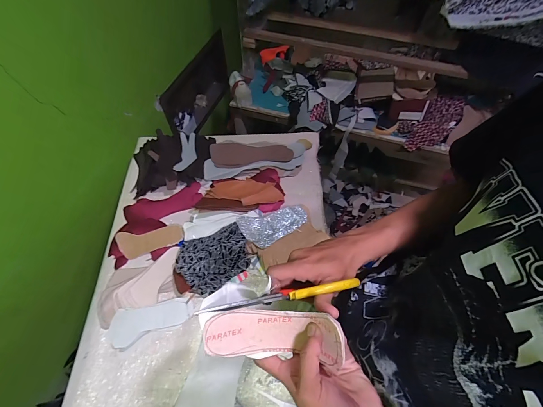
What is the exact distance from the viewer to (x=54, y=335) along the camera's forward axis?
1.167 meters

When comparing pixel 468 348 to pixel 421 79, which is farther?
pixel 421 79

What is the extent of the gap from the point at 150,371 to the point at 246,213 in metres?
0.424

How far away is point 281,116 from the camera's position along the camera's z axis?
1.213 metres

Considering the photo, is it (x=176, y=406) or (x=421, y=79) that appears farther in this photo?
(x=421, y=79)

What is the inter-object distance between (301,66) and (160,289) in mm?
1099

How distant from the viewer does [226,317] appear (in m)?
0.305

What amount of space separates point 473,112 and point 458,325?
1131mm

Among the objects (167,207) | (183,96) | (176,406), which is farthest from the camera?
(183,96)

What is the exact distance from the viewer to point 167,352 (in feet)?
2.068

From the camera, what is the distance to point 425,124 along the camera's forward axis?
1119 millimetres

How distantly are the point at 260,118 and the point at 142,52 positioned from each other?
33.23 inches

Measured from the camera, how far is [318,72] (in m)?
1.231

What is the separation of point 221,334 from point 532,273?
0.278 meters

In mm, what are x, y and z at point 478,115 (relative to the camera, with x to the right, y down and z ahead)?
(796, -341, 1076)

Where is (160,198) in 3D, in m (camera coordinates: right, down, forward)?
(-0.338, -0.015, 0.847)

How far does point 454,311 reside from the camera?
262 mm

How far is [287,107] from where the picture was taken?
1.210 metres

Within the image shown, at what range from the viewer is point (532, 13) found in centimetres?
76.1

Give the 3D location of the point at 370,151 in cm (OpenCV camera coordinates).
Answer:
(57.4, -30.4, 162.7)

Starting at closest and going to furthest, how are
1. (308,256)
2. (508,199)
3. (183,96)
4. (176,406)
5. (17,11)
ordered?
1. (508,199)
2. (308,256)
3. (176,406)
4. (17,11)
5. (183,96)

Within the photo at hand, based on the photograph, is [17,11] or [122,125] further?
[122,125]

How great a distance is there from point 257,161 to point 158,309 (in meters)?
0.485
